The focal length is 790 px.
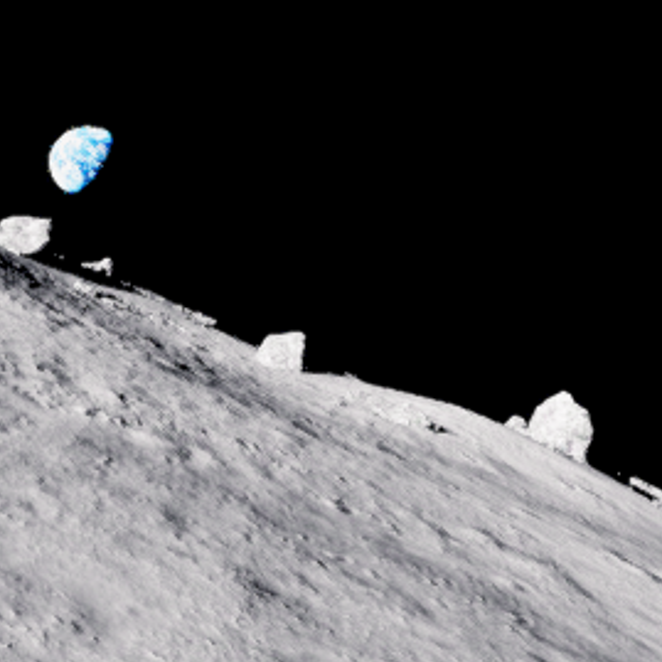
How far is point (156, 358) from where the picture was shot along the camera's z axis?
98.3 feet

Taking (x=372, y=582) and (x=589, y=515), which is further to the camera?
(x=589, y=515)

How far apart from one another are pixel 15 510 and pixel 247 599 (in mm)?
3388

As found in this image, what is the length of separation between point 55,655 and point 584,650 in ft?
31.0

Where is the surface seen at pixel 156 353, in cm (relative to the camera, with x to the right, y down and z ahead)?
(-681, 118, 3177)

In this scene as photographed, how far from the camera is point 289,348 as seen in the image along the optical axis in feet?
147

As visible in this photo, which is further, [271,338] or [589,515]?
[271,338]

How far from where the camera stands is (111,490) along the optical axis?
1298 cm

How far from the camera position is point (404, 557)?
1503 centimetres

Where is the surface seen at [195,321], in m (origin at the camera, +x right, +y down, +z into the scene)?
(-8.15, -0.11, 49.48)

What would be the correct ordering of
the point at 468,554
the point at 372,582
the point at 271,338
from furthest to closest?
the point at 271,338 → the point at 468,554 → the point at 372,582

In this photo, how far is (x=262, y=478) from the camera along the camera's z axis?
17.2 meters

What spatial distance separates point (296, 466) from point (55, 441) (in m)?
6.72

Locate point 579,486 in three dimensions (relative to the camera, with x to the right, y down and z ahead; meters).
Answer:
(10.87, 6.93, 33.06)

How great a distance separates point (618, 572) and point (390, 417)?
15.3m

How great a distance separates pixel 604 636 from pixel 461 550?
3.80 meters

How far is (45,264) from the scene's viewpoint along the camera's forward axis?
44.5 metres

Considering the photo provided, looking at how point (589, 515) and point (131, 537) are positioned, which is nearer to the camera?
point (131, 537)

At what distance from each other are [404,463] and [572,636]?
42.7ft

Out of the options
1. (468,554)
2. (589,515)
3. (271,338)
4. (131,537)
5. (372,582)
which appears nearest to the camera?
(131,537)

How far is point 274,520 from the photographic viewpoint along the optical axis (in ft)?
47.5

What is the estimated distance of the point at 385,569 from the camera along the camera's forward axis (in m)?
13.8

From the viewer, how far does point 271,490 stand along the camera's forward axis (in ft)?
54.1
